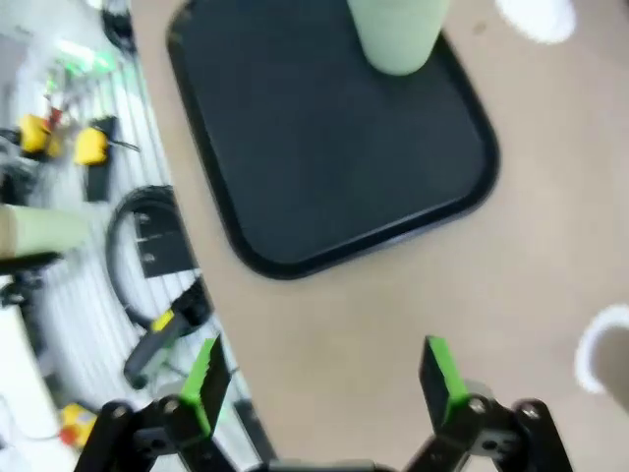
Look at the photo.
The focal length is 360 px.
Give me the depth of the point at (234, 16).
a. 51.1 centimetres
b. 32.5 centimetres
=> b
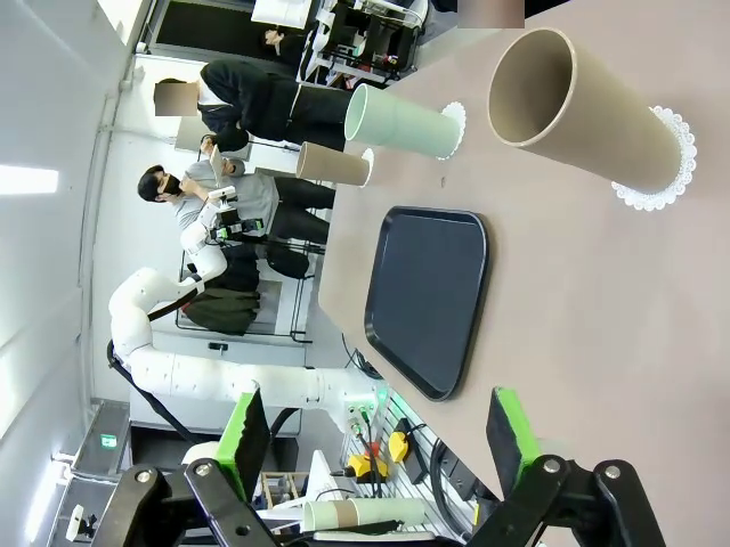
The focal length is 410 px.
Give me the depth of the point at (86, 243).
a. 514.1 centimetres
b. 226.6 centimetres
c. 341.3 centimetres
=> c
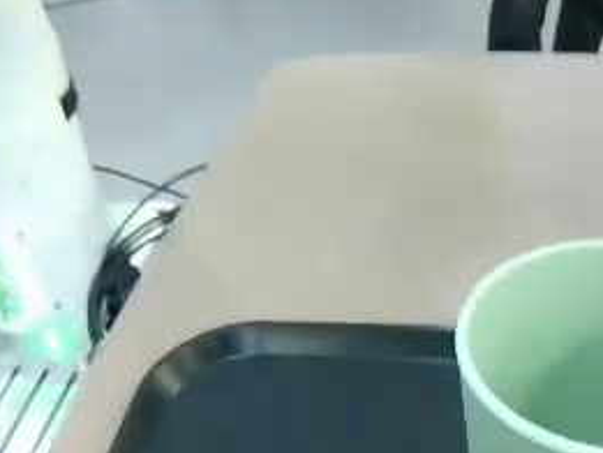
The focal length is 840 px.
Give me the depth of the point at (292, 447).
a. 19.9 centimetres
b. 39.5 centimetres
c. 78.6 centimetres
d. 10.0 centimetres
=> b
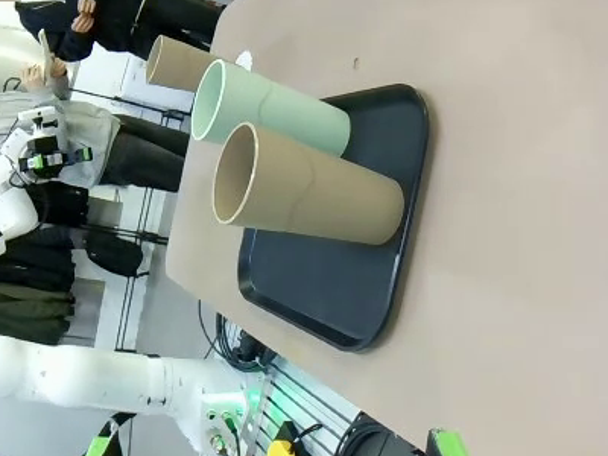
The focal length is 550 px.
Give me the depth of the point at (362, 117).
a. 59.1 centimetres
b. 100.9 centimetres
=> a
